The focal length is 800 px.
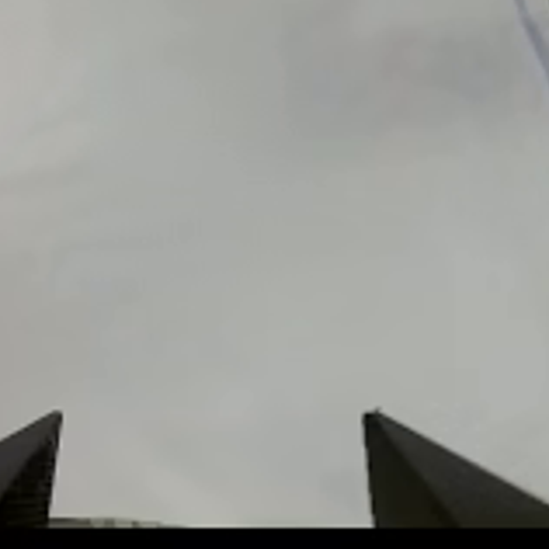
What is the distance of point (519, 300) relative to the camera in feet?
0.833

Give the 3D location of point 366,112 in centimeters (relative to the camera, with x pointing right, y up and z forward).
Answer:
(3.0, 5.3, 26.3)

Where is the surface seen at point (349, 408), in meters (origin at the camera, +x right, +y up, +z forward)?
(0.028, -0.050, 0.302)

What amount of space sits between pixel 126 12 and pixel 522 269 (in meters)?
0.173

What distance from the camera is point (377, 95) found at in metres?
0.259

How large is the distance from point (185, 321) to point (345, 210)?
92 mm

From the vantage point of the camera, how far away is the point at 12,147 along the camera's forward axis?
14.22 inches

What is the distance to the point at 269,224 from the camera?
0.971 ft

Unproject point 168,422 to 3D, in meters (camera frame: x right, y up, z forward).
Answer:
(-0.048, -0.067, 0.355)

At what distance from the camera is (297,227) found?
0.951ft

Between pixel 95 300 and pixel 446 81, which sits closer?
pixel 446 81

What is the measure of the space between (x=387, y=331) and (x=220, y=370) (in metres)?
0.080

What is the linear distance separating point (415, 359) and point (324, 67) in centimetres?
10.4

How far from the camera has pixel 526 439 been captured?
267mm

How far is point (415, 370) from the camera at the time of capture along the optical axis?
281 millimetres

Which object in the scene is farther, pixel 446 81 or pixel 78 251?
pixel 78 251

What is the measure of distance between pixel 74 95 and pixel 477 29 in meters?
0.170

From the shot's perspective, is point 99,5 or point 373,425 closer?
point 373,425

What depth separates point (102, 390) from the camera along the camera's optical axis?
1.224 ft

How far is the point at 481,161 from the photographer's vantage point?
0.811 ft

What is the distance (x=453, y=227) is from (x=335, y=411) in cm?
8.9
